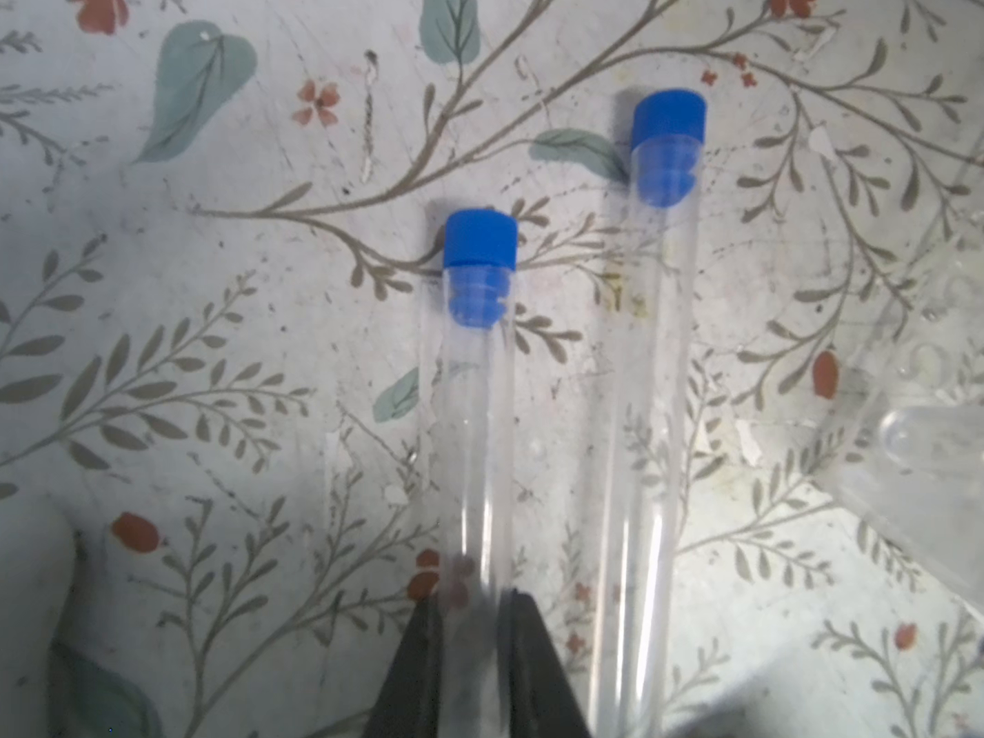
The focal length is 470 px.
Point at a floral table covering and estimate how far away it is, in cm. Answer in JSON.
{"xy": [152, 154], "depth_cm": 10.0}
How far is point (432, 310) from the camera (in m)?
0.10
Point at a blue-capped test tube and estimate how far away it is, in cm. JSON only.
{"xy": [469, 306], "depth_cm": 9.6}
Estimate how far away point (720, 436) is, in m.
0.11
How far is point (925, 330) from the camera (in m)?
0.12
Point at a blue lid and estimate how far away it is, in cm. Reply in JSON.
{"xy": [671, 113], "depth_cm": 10.2}
